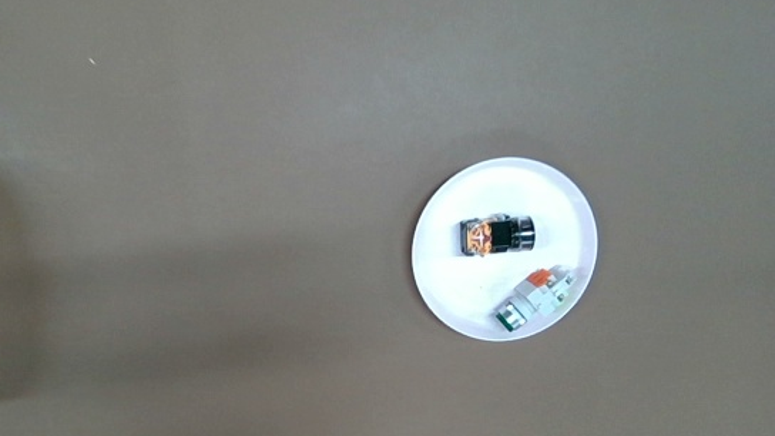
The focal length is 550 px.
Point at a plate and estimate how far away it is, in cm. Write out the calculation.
Pixel: (463, 287)
Edge pixels: (412, 250), (597, 250)
Size in pixels = 597 - 412 = 185 px
Actual size ≈ 18.6 cm
Depth = focal length × actual size / size in pixels = 550 × 18.6 / 185 = 55.3 cm
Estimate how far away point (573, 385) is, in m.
0.595
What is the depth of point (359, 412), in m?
0.601
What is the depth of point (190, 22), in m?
0.515
